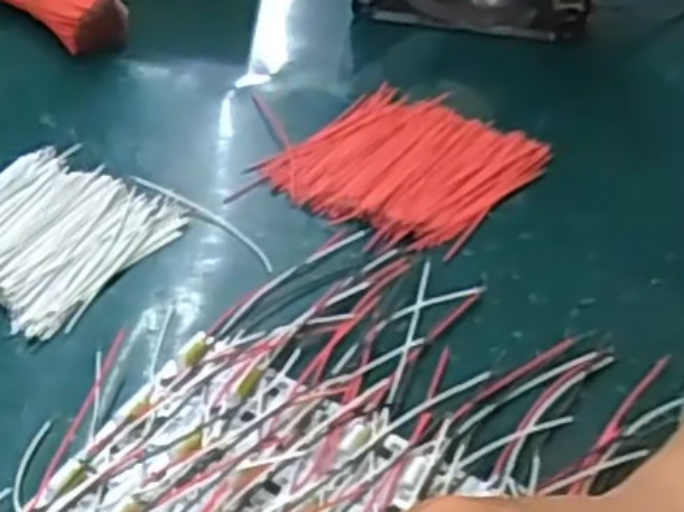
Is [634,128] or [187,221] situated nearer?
[187,221]

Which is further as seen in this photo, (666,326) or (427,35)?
(427,35)

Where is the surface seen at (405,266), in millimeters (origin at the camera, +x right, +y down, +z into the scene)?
(24, 4, 412)

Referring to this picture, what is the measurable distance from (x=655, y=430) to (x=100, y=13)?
12.71 inches

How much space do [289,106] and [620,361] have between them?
19.7 cm

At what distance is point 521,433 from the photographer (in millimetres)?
355

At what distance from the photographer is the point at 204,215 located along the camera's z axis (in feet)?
1.41

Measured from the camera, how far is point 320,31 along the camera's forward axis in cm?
54.7

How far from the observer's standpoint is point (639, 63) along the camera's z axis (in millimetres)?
561

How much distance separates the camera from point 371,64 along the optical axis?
0.55 meters

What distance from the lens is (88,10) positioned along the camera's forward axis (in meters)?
0.49

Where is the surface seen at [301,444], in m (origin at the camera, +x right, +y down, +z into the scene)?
(-0.015, 0.063, 0.335)

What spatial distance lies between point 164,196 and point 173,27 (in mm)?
236

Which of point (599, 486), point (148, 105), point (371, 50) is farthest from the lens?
point (371, 50)

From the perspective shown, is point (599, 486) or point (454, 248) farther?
point (454, 248)

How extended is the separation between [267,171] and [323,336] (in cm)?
10.4

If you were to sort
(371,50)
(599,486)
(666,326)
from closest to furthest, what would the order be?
(599,486)
(666,326)
(371,50)

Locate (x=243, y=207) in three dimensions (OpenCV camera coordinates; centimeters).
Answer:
(-4.4, -2.1, 43.6)

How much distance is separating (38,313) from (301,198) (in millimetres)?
132

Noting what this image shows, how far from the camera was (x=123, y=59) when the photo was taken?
50.2cm

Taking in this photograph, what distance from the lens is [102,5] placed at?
49.8cm

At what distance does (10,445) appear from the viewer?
32.6cm

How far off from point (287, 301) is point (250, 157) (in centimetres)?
9.0
